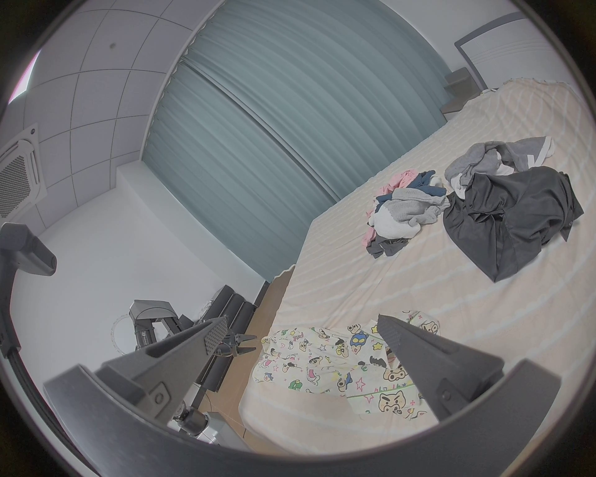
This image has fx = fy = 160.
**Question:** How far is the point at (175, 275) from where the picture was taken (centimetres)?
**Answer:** 163.8

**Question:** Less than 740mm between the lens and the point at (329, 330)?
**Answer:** yes

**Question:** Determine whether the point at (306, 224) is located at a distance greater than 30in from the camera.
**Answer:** yes

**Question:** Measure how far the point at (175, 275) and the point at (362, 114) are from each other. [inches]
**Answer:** 101.9

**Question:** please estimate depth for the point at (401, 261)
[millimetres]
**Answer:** 430

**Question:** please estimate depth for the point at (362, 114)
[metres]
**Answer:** 1.101

